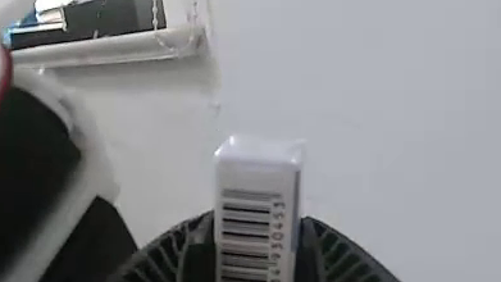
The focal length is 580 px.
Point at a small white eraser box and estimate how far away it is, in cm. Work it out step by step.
Pixel: (259, 174)
Opposite edges: (215, 276), (293, 278)
Size in the image = √((293 - 215)² + (278 - 276)²) = 78 px
Real size ≈ 1.7 cm
Depth = focal length · real size / size in the image = 580 · 1.7 / 78 = 12.6 cm
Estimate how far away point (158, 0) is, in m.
0.66
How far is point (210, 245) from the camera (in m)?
0.12
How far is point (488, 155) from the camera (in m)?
0.43
